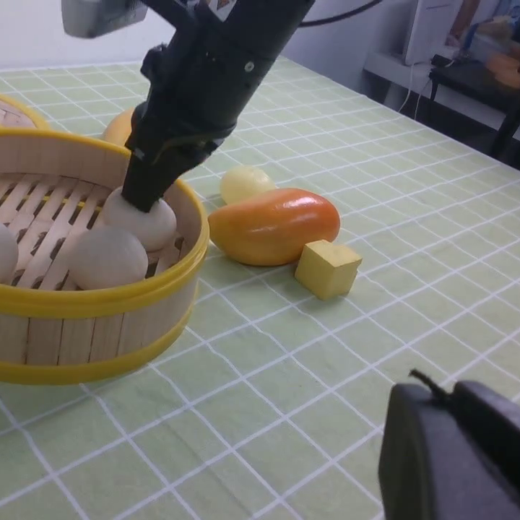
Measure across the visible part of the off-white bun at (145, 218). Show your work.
Actual size ~ 5.5 cm
Edge pixels: (109, 195), (173, 237)
Size in pixels = sqrt((173 - 109)**2 + (237 - 195)**2) = 77 px
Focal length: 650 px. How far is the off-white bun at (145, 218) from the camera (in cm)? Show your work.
Depth = focal length * actual size / size in pixels = 650 * 5.5 / 77 = 46.4 cm
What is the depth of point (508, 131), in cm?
104.9
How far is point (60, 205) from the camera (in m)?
0.517
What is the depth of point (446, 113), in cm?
126.6
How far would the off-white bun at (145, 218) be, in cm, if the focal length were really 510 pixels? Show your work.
Depth = focal length * actual size / size in pixels = 510 * 5.5 / 77 = 36.4 cm
